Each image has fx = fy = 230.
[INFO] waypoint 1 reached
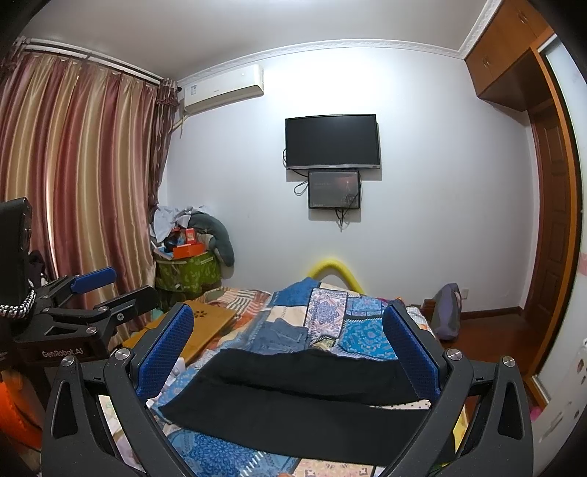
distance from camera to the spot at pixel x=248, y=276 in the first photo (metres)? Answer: 2.03 m.
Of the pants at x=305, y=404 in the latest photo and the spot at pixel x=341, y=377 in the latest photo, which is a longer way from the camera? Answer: Probably the spot at pixel x=341, y=377 in the latest photo.
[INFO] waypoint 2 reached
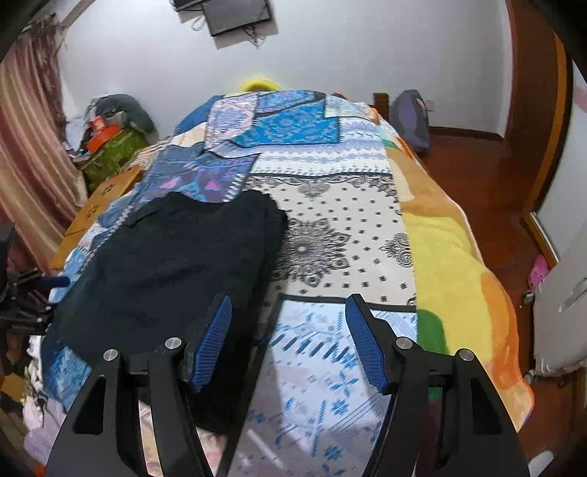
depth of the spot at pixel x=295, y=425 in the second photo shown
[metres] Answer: Estimated at 0.12 m.
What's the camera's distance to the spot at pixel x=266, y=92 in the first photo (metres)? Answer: I'd estimate 1.68 m.
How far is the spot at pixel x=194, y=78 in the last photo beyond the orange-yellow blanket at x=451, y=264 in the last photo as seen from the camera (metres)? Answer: It's 0.96 m farther away.
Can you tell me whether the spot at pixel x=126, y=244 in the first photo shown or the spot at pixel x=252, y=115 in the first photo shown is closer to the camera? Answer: The spot at pixel x=126, y=244 in the first photo shown is closer.
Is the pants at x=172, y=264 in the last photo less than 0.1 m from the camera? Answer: nope
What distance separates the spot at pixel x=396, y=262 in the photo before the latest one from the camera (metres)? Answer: Depth: 1.66 m.
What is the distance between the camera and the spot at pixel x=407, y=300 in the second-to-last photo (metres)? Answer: Maybe 1.68 m.
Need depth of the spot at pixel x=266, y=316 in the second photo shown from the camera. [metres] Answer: Approximately 0.19 m.
